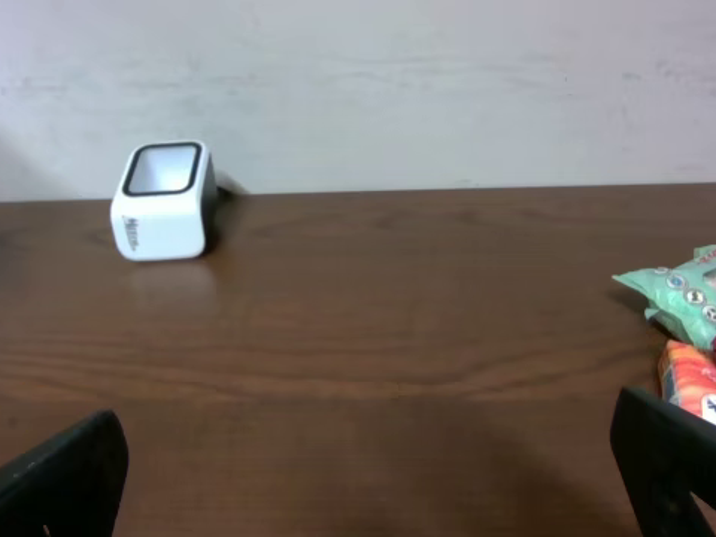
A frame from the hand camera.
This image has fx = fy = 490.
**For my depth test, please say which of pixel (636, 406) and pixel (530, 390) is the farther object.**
pixel (530, 390)

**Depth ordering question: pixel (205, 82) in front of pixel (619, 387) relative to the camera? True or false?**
false

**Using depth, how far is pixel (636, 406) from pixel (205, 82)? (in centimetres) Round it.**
55 centimetres

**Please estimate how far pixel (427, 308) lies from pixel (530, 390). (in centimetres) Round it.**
11 centimetres

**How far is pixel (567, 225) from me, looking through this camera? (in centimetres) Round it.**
51 centimetres

